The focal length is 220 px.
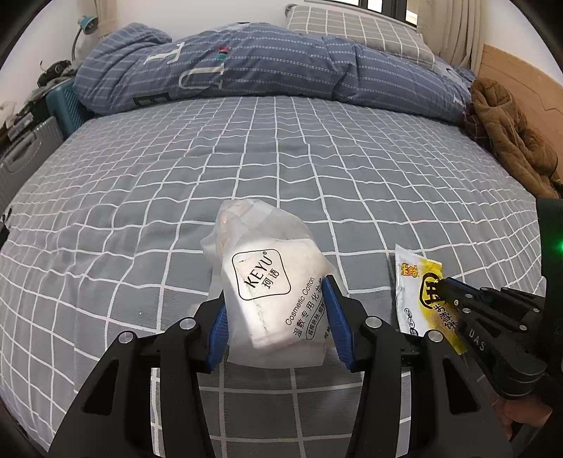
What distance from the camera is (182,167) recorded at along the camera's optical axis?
0.276 meters

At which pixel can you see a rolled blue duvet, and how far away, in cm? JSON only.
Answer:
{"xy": [264, 70], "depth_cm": 49.0}

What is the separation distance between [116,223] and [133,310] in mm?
121

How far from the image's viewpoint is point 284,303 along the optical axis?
94 mm

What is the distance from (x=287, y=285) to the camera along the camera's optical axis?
0.326 feet

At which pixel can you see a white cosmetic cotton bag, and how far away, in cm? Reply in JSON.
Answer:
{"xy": [267, 282], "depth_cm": 9.7}

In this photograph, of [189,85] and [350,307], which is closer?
[350,307]

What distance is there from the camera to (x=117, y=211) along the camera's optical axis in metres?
0.210

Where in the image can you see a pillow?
(355, 31)

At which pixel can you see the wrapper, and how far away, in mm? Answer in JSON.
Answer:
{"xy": [415, 292], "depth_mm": 157}

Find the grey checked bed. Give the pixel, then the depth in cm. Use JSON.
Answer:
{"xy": [246, 158], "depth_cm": 29.3}

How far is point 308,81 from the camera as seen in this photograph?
1.693 feet

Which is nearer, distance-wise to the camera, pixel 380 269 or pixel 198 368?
pixel 198 368

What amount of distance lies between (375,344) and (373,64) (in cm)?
73.6

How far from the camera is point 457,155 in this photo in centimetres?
39.9

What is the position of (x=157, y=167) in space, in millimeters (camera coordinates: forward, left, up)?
(279, 183, 96)

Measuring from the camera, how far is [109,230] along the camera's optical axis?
0.191m

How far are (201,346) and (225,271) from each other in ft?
0.132

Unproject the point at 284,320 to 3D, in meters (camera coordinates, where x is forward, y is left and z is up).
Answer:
(0.090, -0.002, -0.039)

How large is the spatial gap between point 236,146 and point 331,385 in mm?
334

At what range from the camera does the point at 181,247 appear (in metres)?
0.181

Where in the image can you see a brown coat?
(510, 137)

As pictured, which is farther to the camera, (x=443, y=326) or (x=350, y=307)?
(x=443, y=326)
